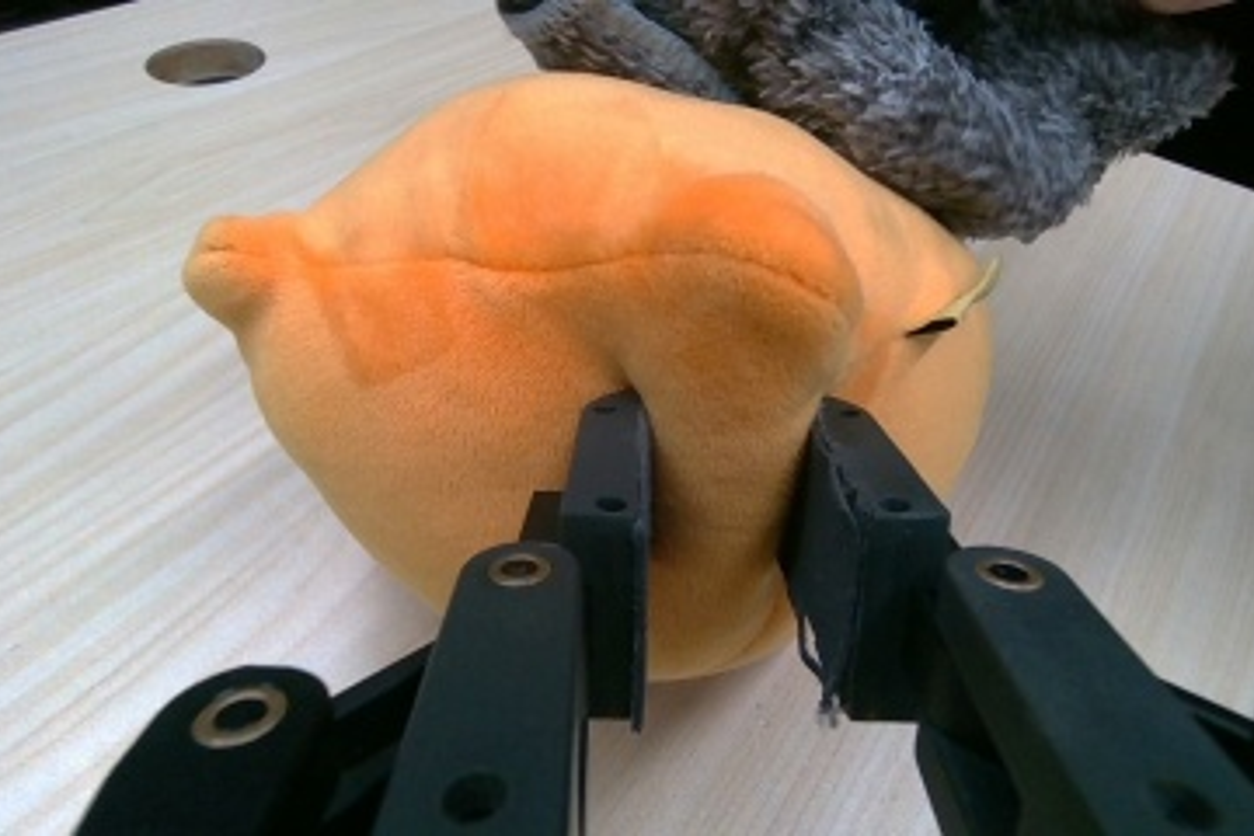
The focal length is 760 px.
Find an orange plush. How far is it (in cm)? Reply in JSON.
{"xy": [607, 235], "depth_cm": 9.0}
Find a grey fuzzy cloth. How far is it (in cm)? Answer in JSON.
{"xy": [980, 99], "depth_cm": 13.7}
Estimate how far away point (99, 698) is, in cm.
15.1
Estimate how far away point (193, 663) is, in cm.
15.8
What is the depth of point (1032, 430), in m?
0.226
